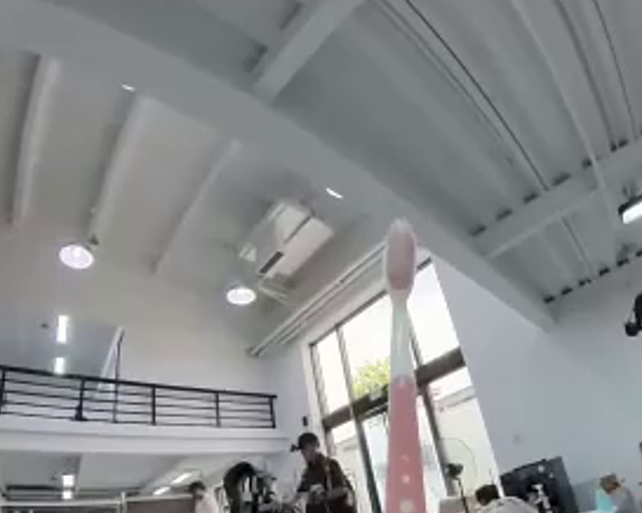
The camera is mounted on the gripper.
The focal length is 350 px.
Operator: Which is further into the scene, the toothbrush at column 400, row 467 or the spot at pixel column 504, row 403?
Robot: The spot at pixel column 504, row 403.
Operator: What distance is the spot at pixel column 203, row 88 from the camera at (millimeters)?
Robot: 1426 millimeters.
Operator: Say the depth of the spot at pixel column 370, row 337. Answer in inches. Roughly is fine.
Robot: 254 inches.
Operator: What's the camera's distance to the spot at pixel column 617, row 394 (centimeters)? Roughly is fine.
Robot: 270 centimeters.
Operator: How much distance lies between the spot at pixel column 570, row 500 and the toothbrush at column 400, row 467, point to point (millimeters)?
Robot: 3889 millimeters.
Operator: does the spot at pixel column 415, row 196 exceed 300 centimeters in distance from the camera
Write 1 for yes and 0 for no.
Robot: 0
